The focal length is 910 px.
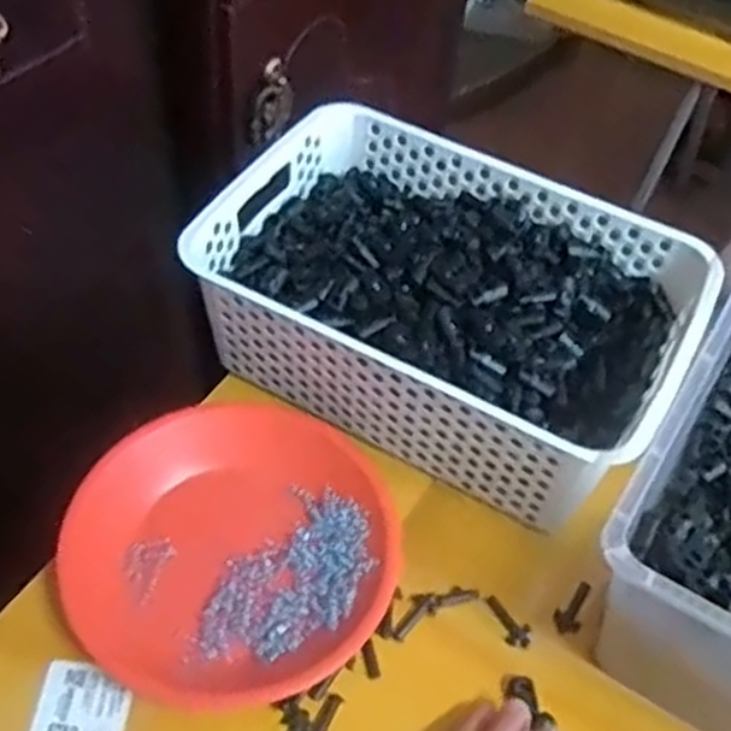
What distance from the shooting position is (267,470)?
1.891ft

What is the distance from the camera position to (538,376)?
56.4 centimetres

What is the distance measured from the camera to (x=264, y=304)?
0.544 m

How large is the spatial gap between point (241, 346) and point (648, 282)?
0.283 meters

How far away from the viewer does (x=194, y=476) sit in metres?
0.565

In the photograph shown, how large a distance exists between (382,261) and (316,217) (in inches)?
2.75

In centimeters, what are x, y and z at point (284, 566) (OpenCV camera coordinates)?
(-4.8, 12.0, 54.4)

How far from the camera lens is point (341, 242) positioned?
2.070 ft

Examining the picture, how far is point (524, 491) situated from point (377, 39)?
0.477 m

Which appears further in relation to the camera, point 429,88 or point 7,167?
point 429,88

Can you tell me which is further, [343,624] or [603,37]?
[603,37]

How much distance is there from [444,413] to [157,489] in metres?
0.182

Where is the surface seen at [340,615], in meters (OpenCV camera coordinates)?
(-0.014, 0.143, 0.519)

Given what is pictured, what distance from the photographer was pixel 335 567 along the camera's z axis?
1.782ft

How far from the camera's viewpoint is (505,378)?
560 millimetres

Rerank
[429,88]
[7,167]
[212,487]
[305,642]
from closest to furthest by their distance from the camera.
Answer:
[305,642] → [212,487] → [7,167] → [429,88]

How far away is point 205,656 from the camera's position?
1.668ft

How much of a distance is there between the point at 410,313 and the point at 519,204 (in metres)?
0.131

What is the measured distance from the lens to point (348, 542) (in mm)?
551

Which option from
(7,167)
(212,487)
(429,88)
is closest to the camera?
(212,487)

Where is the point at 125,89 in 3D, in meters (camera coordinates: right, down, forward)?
(-0.197, -0.227, 0.746)

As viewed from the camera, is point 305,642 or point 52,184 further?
point 52,184

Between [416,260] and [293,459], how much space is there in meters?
0.155
